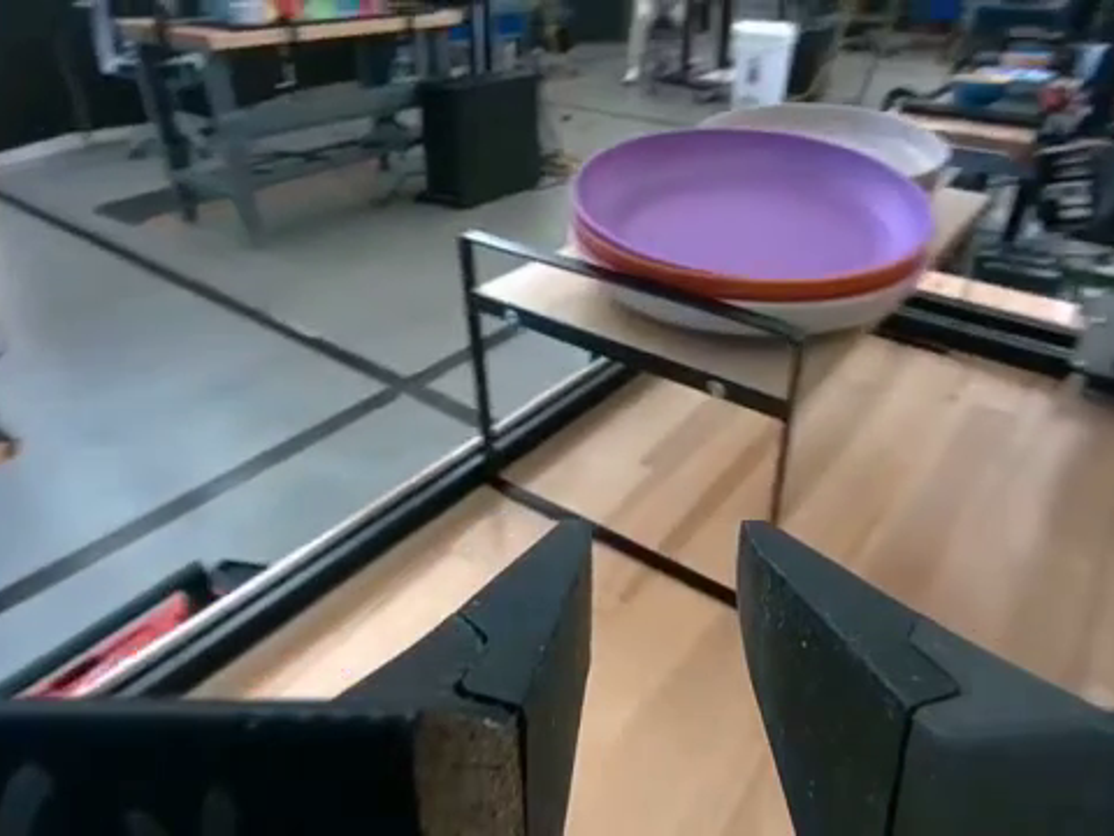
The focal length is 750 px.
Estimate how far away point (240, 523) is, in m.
1.827
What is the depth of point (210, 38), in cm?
295.7
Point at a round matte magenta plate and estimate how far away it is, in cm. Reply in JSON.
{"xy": [743, 205], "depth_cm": 45.1}
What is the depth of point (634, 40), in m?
5.074
